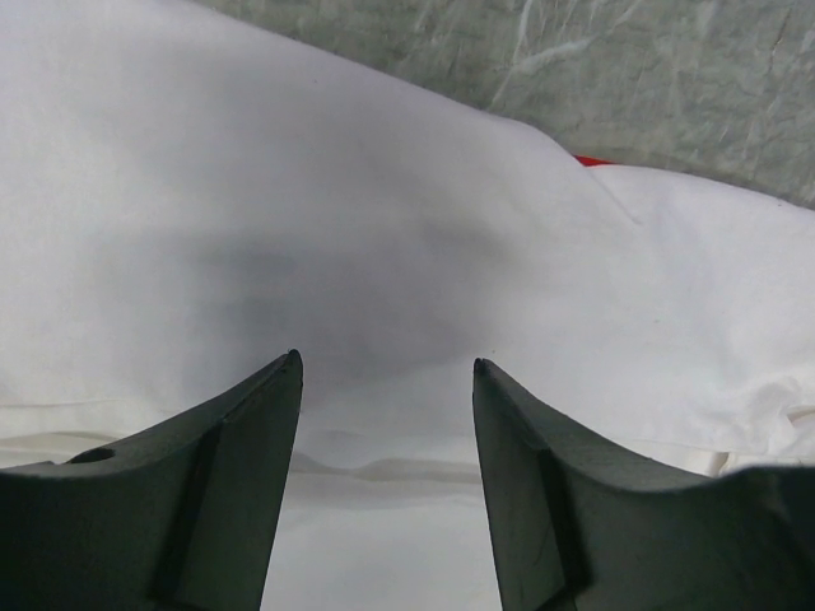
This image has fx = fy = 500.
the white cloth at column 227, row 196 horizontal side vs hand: Left.
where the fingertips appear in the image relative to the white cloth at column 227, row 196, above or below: Below.
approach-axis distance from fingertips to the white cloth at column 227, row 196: 3.9 centimeters.
